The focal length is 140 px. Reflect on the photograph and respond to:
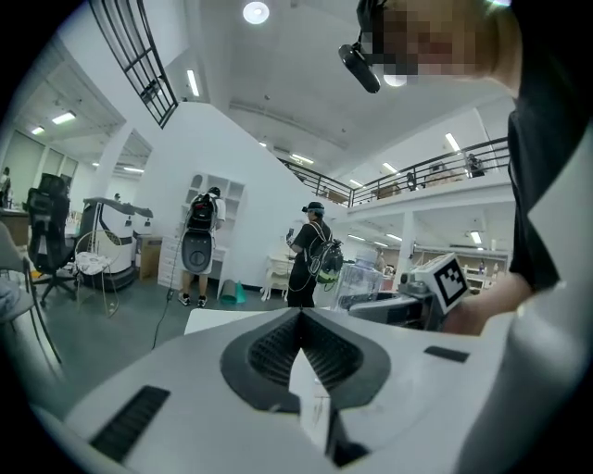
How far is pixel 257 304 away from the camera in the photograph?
203.1cm

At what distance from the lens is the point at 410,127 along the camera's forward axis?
104.83 inches

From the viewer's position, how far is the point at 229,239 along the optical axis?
86.76 inches

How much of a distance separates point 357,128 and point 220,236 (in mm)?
5757

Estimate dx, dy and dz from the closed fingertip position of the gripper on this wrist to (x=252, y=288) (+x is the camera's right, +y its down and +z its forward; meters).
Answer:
(-0.891, 0.910, 2.401)

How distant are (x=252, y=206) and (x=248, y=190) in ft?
1.048

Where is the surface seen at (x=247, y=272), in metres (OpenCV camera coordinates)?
(-0.943, 0.643, 2.466)

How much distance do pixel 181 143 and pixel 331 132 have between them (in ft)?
17.419

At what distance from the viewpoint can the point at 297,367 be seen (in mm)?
283

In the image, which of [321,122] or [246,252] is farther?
[321,122]

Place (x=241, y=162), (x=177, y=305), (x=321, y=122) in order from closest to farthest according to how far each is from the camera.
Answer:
(x=177, y=305)
(x=241, y=162)
(x=321, y=122)

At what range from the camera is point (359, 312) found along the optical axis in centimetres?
16.3

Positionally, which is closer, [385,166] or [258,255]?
[258,255]

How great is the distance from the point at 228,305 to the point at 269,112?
6424 millimetres

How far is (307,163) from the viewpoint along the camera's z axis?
275.76 inches

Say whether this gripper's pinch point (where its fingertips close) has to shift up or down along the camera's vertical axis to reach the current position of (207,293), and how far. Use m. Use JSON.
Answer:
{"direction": "down", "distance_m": 0.813}

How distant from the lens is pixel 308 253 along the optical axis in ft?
5.505

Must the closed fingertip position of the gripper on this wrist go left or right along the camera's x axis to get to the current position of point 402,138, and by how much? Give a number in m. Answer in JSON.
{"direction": "right", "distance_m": 3.048}

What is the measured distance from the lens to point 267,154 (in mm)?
2512

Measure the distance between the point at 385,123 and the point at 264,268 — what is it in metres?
5.509

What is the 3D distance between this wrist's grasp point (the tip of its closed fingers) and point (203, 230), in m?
1.646

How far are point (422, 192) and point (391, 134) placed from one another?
8.090ft

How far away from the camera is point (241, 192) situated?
2.258 meters

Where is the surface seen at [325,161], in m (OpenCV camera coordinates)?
(1.452, -4.144, 6.920)

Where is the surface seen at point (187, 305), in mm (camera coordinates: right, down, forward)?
(-1389, 852, 1375)

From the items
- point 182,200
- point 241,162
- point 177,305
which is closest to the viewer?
point 177,305

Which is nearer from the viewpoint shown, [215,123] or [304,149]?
[215,123]
